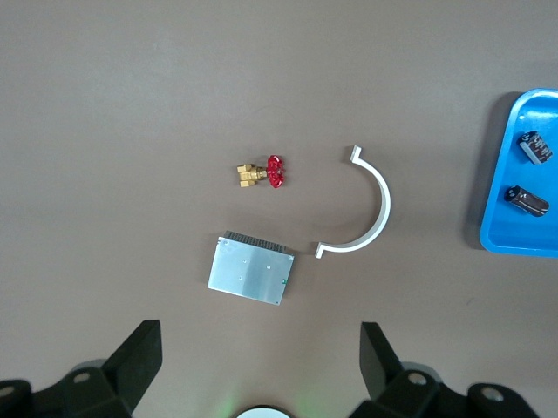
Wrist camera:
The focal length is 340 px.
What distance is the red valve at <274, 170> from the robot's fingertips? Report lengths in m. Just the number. 0.38
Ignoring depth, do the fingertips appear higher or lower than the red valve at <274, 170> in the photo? lower
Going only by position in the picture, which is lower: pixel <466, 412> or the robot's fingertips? pixel <466, 412>
